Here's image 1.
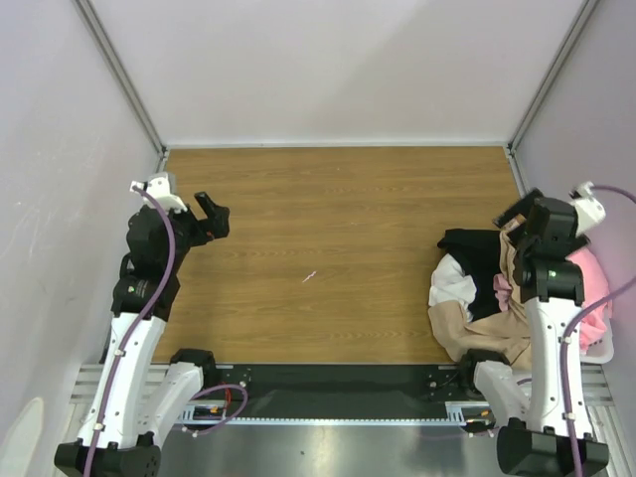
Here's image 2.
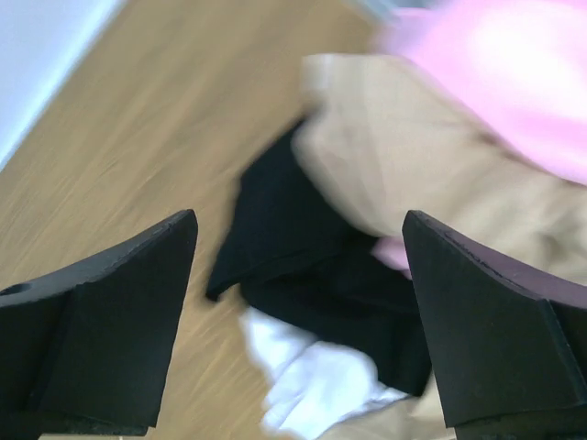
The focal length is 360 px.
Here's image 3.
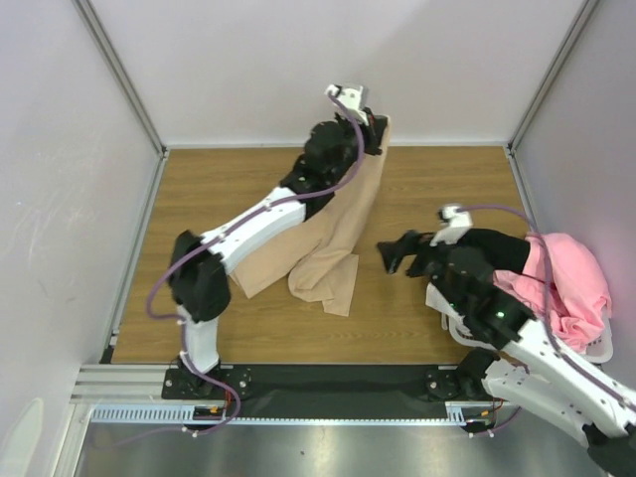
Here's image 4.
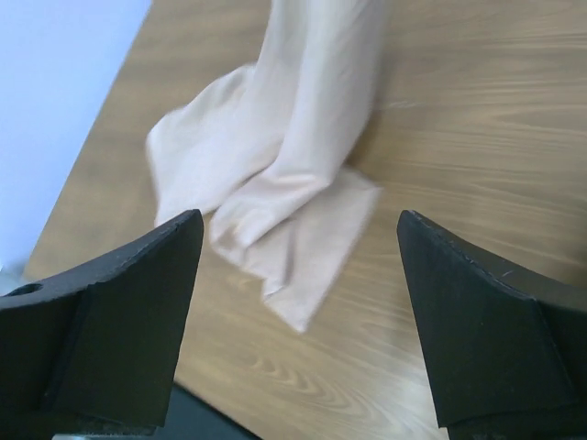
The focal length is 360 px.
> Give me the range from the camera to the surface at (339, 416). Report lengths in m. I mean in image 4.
0.346 metres
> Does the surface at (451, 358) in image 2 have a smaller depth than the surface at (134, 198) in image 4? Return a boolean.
true
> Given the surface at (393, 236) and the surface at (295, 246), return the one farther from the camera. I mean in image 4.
the surface at (295, 246)
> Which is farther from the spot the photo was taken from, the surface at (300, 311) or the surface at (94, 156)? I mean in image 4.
the surface at (94, 156)
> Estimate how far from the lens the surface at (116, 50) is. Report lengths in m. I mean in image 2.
0.572 metres
